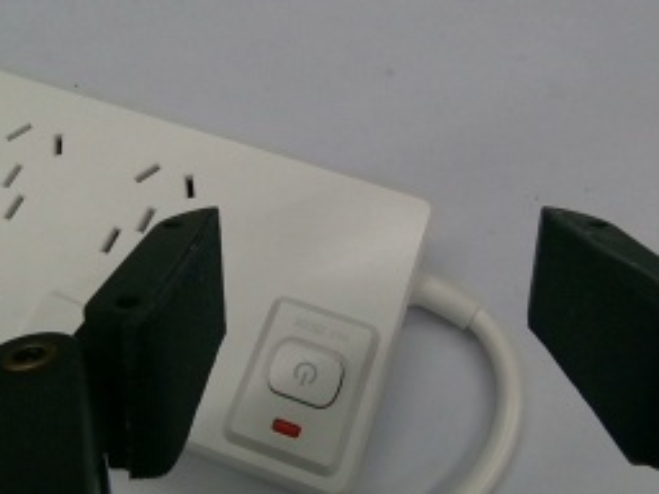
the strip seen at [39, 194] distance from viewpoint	6.5 inches
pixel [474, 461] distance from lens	5.9 inches
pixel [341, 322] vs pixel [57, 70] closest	pixel [341, 322]
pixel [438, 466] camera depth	6.1 inches
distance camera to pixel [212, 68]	8.5 inches
